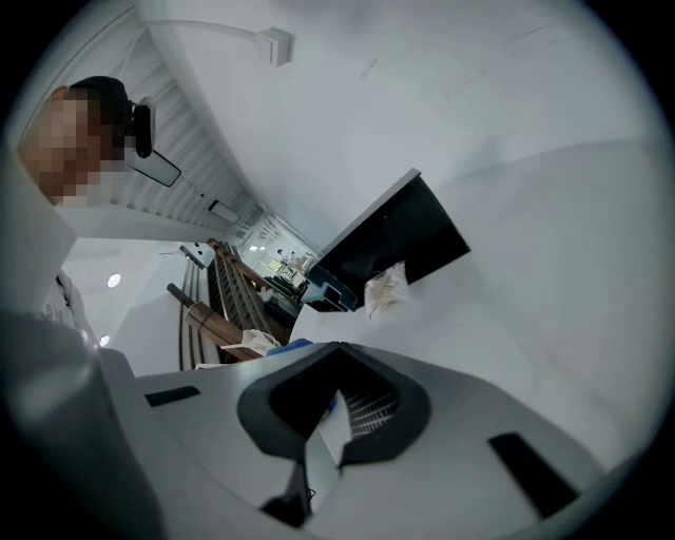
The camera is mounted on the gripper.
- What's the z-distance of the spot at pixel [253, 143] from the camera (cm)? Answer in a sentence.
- Seen from the camera, the spot at pixel [253, 143] lies at a depth of 80.8 cm.
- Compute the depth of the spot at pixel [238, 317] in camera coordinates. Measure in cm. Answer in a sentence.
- Relative to the camera, the spot at pixel [238, 317] sits at a depth of 145.2 cm.
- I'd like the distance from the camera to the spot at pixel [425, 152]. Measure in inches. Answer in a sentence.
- The estimated depth of the spot at pixel [425, 152] from the camera is 11.6 in.
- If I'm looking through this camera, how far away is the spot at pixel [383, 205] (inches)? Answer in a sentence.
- The camera sees the spot at pixel [383, 205] at a depth of 6.9 in.
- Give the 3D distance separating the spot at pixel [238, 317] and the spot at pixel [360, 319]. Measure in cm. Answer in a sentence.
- A string stretched from the spot at pixel [238, 317] to the spot at pixel [360, 319] would measure 163.9 cm.
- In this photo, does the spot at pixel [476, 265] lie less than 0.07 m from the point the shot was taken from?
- Nope
